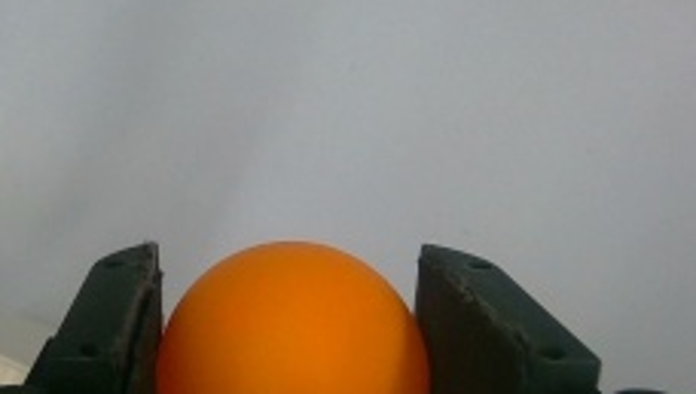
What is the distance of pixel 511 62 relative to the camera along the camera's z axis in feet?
1.223

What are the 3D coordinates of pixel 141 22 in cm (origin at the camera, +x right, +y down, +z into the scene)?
(-11.8, -10.0, 37.4)

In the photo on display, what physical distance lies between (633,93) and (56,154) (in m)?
0.308

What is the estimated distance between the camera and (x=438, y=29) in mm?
376

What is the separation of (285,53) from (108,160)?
11.5cm

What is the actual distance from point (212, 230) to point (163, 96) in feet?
0.268

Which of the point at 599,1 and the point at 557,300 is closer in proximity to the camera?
the point at 557,300

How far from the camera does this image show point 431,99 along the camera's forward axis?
0.369 metres

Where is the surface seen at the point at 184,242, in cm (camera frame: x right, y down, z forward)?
(-8.9, 2.5, 35.1)

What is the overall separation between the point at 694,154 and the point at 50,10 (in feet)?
1.162

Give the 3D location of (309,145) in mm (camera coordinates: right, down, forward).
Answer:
(-22, -28, 363)

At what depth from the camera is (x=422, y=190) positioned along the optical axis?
1.178 ft

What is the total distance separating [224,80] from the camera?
1.209ft

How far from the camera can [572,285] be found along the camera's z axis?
1.153ft

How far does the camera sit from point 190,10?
0.376 m

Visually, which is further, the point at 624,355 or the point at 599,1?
the point at 599,1

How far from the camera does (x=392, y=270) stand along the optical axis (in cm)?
35.2

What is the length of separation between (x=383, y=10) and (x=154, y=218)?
16.8 centimetres

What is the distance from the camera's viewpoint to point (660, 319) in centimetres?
34.9

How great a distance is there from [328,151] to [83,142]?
137mm
